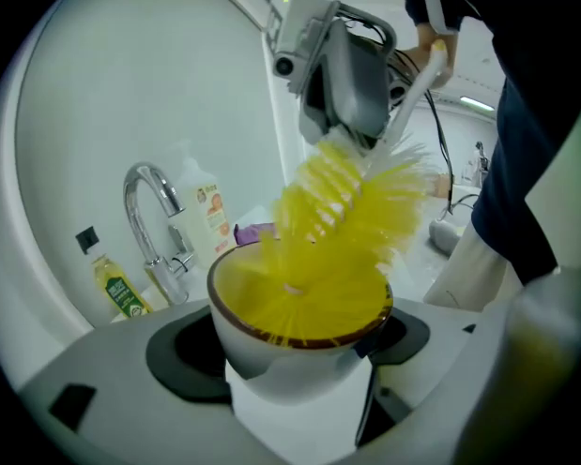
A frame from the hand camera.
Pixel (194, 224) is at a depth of 27.4 cm.
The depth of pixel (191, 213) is 26.2 cm.
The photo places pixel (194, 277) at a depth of 30.6 cm.
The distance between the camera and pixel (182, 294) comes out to 23.9 cm.
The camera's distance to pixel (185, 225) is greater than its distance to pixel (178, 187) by 3.7 cm.
